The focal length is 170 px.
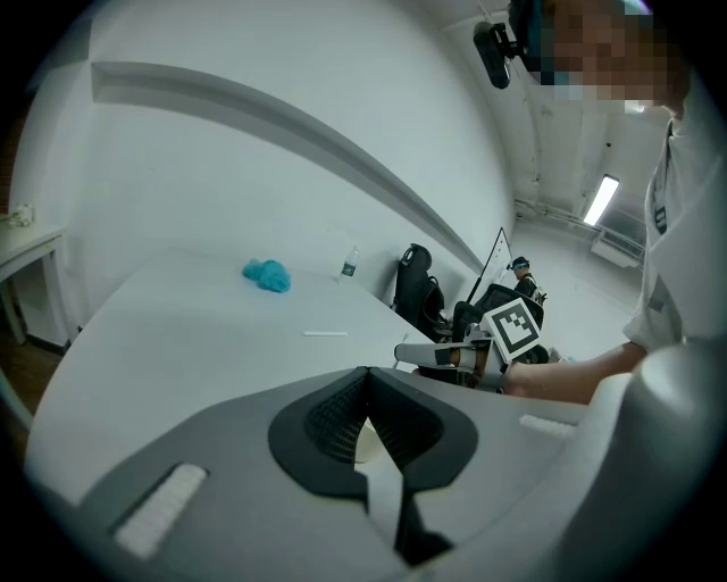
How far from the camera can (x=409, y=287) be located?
4.294 ft

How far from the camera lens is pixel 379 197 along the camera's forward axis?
1.14m

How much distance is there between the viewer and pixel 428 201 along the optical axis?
1.23 m

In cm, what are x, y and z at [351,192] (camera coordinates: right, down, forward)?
(-8.8, -61.4, 100.6)

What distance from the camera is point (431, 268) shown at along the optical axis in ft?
6.23

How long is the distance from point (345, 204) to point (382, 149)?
39.7cm

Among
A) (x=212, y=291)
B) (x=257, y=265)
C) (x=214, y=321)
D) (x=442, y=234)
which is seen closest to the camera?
(x=214, y=321)

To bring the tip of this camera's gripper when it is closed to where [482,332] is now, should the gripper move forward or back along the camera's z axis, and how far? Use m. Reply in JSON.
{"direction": "forward", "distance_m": 0.098}

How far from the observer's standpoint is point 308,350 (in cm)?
36.7

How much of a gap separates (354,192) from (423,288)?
2.580ft

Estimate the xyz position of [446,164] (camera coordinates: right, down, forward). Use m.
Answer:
(0.690, -1.057, 1.183)

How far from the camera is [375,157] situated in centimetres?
83.0

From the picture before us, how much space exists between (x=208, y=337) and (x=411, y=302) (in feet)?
3.89

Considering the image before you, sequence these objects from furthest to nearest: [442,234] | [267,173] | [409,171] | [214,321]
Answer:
[442,234] → [409,171] → [267,173] → [214,321]

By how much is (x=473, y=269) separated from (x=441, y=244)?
4.498 feet

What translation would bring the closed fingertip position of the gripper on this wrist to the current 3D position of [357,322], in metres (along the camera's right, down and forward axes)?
(-0.036, 0.063, 0.481)

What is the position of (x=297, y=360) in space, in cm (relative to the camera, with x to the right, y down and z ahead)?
(-14.0, 14.7, 32.3)

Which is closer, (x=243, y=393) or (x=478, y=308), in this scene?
(x=243, y=393)

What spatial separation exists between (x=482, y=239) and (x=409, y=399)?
2778 millimetres

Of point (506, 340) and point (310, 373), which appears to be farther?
point (310, 373)

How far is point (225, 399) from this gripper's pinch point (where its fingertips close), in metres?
0.25

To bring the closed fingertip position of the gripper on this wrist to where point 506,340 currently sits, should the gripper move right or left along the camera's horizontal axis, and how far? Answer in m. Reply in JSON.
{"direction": "right", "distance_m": 0.168}

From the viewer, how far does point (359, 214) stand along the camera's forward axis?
3.646ft

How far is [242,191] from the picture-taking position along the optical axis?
2.188 feet

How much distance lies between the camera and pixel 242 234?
75.7 cm

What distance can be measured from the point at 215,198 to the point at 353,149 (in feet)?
2.48

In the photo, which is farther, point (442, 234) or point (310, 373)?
point (442, 234)
